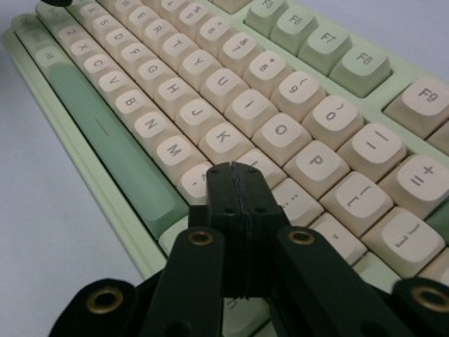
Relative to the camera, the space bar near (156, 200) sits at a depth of 12.1 cm.
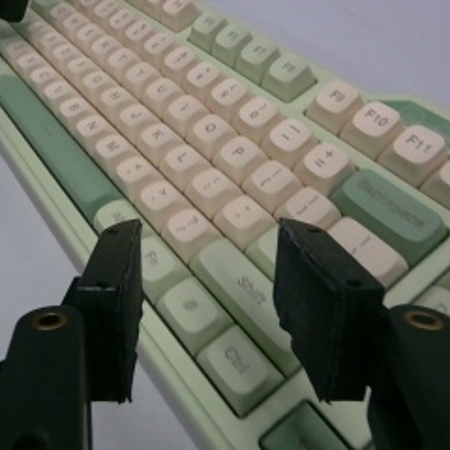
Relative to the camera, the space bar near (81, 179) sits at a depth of 17.7 cm.
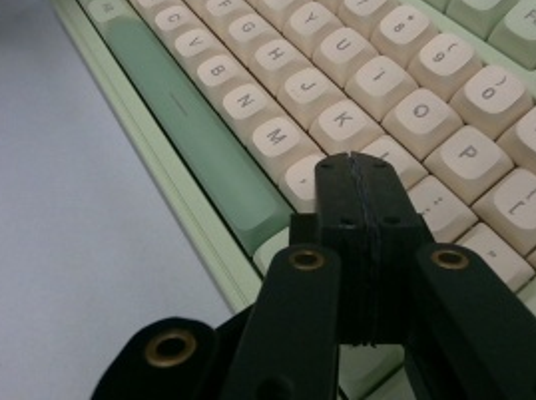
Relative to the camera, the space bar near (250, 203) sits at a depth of 12.6 cm.
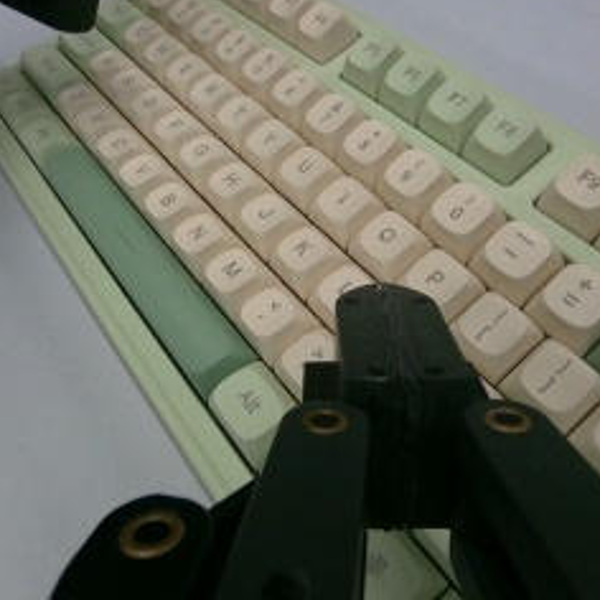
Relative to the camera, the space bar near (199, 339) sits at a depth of 14.8 cm.
